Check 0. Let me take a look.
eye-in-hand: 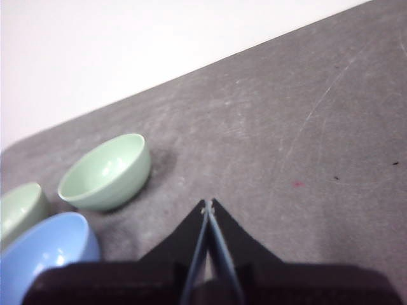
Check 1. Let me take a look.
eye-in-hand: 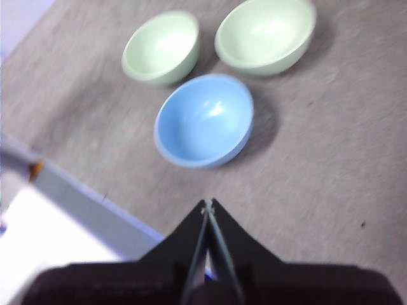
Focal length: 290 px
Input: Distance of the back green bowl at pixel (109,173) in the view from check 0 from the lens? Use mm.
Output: 465
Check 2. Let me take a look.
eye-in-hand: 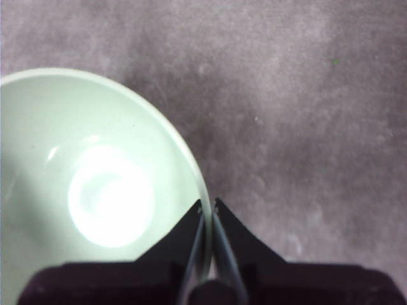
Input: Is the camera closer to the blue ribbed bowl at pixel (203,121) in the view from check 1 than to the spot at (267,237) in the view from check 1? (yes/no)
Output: No.
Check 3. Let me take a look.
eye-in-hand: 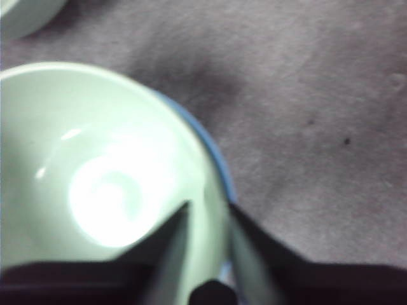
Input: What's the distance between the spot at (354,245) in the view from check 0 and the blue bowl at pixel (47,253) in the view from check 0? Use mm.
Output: 329
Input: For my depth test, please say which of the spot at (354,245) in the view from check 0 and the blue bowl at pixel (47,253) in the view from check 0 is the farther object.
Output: blue bowl at pixel (47,253) in the view from check 0
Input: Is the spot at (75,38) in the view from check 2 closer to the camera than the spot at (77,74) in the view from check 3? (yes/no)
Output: No.
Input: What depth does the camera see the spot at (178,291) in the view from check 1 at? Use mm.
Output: 64
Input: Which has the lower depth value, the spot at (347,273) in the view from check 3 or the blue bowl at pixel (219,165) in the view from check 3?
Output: spot at (347,273) in the view from check 3
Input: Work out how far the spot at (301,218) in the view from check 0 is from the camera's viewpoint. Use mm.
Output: 262
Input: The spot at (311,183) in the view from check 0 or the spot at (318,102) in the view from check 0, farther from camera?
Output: spot at (318,102) in the view from check 0
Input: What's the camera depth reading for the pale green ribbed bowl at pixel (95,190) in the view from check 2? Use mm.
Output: 167
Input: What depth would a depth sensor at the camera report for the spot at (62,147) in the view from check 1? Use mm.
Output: 523
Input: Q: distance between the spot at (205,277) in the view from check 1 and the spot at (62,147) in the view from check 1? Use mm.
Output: 396
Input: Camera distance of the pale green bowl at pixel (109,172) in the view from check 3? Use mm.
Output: 182
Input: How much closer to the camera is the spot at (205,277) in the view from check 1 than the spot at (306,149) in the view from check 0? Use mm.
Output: 81
